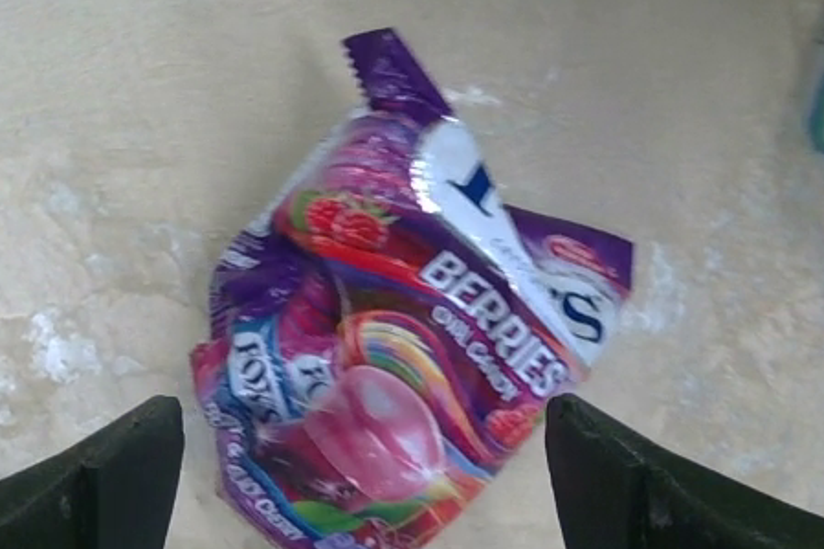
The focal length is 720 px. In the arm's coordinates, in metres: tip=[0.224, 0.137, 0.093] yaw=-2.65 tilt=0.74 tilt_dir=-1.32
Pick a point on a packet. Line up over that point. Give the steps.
Packet: pixel (402, 318)
Where the gripper would land: (337, 374)
Gap right in the picture ~ 0.018 m
Gap up in the picture ~ 0.013 m
Picture right, in the arm's axes = (cos(yaw), sin(yaw)) = (cos(-2.65), sin(-2.65)) = (-0.882, -0.472)
Picture up, in the arm's axes = (-sin(yaw), cos(yaw)) = (0.472, -0.882)
Move = gap right * picture right + gap up * picture up = 0.018 * (-0.882, -0.472) + 0.013 * (0.472, -0.882) = (-0.010, -0.020) m
Goal = tip + move = (0.224, 0.137) + (-0.010, -0.020) = (0.214, 0.117) m
Distance to move = sqrt((-0.010)**2 + (-0.020)**2) = 0.022 m
Lined up to begin with (within 0.02 m)? 0.022 >= 0.02, so no
